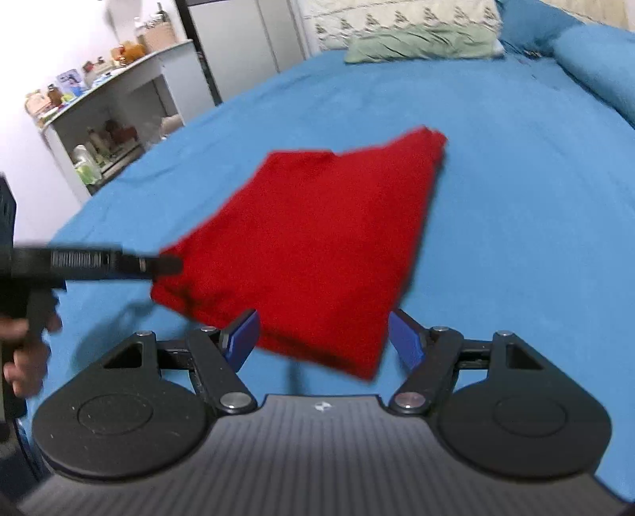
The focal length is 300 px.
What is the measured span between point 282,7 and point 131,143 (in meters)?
1.21

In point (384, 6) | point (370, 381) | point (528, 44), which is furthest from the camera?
point (384, 6)

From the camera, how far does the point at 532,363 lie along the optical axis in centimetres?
6.8

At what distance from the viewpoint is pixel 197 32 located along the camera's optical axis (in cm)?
92.7

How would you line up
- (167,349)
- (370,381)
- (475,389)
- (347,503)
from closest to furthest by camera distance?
(347,503)
(475,389)
(167,349)
(370,381)

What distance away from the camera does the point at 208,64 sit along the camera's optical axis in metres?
1.02

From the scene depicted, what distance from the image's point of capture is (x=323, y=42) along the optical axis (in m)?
1.31

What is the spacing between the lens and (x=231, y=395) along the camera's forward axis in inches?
2.40

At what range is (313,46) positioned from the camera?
1371 millimetres

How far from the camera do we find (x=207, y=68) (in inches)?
40.55

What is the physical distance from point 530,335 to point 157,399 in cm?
21.8

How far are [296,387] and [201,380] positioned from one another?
0.414 ft

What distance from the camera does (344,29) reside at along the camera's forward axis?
3.997ft

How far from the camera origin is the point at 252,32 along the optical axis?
48.32 inches

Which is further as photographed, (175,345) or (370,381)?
(370,381)

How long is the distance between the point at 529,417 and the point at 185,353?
0.313ft

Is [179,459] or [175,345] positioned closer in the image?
[179,459]

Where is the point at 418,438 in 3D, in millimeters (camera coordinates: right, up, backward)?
(18, -35, -47)

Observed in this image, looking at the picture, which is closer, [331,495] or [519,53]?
[331,495]

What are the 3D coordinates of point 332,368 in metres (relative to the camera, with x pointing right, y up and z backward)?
(0.007, -0.074, -0.185)

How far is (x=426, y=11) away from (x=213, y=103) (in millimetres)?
1114

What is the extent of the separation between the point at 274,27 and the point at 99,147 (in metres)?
1.17

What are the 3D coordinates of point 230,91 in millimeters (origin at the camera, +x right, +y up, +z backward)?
(-425, 754, -1173)
